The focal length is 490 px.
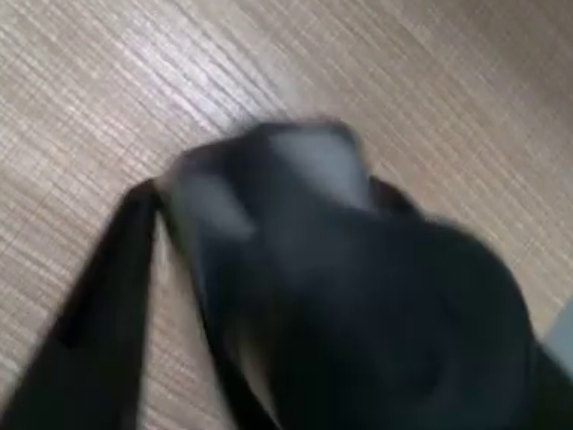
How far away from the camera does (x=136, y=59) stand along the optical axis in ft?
0.59

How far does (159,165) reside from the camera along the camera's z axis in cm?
18.8

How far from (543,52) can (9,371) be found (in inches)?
10.63

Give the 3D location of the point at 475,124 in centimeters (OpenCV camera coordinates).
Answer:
(8.4, -4.1, 23.6)

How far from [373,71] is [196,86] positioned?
0.250ft

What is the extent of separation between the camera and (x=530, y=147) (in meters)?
0.25

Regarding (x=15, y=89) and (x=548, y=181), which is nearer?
(x=15, y=89)

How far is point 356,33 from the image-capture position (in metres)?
0.21

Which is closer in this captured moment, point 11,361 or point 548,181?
point 11,361

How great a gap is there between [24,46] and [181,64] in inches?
2.24

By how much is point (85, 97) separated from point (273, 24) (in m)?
0.08

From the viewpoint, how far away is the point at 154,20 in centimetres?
18.0

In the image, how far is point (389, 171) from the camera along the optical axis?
22.3cm

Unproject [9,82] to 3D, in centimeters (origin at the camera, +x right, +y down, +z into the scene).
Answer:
(-9.8, -4.8, 16.3)

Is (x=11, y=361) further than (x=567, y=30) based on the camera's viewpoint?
No

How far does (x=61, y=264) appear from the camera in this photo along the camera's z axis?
0.18 metres

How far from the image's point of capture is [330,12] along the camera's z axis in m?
0.20

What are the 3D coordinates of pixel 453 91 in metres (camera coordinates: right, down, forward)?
(0.073, -0.055, 0.230)

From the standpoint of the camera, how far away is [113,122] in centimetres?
17.9
